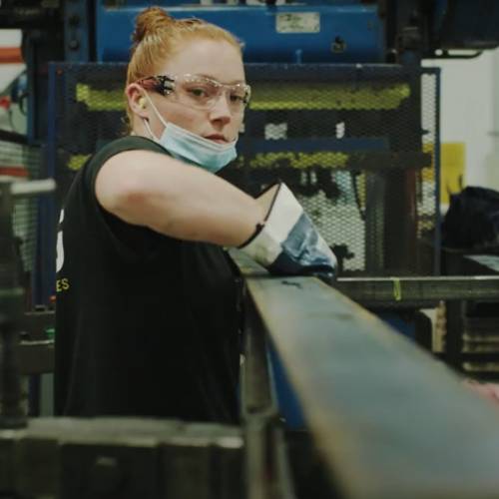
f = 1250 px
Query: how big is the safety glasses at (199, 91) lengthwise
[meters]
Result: 0.175 m.
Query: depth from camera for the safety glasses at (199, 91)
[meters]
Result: 1.941 m.
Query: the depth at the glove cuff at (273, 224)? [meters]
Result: 1.743 m.
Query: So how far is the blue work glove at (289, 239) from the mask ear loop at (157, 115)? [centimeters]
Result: 38.5 cm.
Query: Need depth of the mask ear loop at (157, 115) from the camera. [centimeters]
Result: 200.5 cm.
